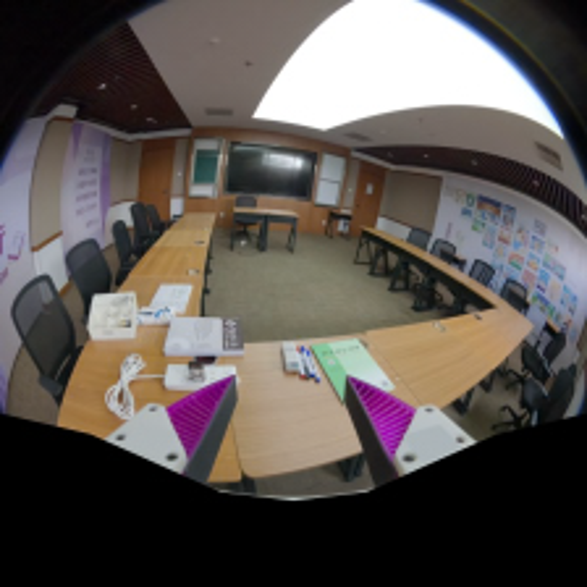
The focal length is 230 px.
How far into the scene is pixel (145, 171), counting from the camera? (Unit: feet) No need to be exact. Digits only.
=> 14
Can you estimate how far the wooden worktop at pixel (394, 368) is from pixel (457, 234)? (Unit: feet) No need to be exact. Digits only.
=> 16
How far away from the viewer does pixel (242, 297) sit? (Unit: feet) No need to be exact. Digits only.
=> 9
